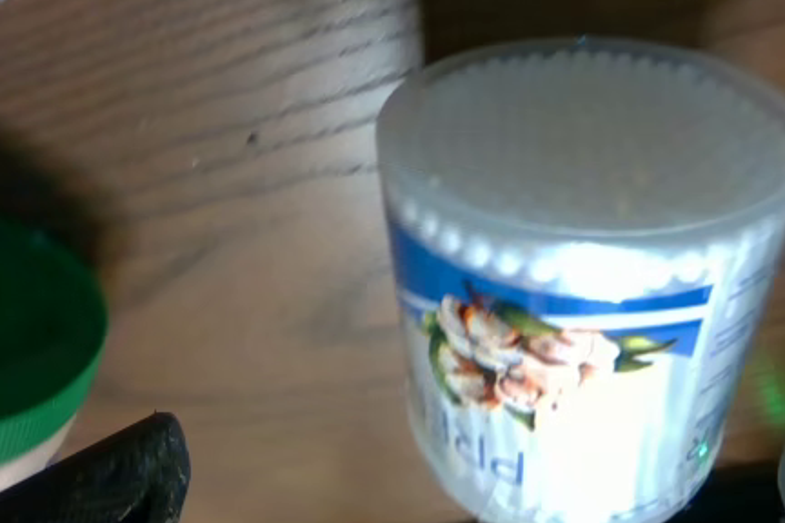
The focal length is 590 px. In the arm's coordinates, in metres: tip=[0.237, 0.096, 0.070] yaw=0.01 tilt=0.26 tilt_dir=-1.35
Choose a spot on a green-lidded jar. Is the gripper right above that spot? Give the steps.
Green-lidded jar: pixel (4, 313)
Where the gripper would land: (462, 185)
Error right in the picture ≈ -0.114 m
Error up in the picture ≈ -0.015 m
Picture right, in the arm's axes = (cos(yaw), sin(yaw)) = (cos(0.01), sin(0.01)) = (1.000, 0.010)
Picture up, in the arm's axes = (-sin(yaw), cos(yaw)) = (-0.010, 1.000)
Move = error right × picture right + error up × picture up = -0.114 × (1.000, 0.010) + (-0.015) × (-0.010, 1.000) = (-0.114, -0.016) m
Target = tip + move = (0.237, 0.096) + (-0.114, -0.016) = (0.123, 0.080) m
Length of the move = √((-0.114)² + (-0.016)²) = 0.115 m
Lined up (within 0.02 m)? 0.115 ≥ 0.02, so no
